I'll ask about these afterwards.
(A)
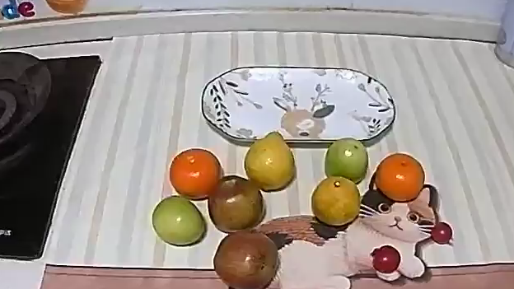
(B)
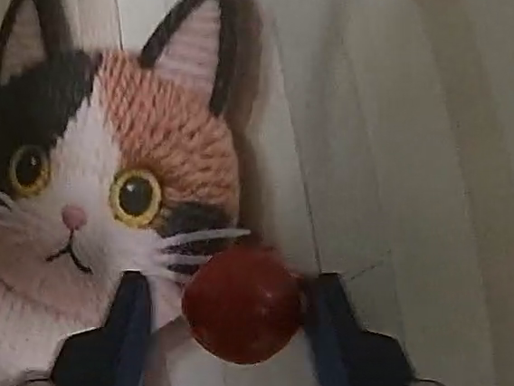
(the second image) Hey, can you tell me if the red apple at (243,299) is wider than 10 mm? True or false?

True

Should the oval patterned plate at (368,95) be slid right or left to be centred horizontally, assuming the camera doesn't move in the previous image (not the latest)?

Left

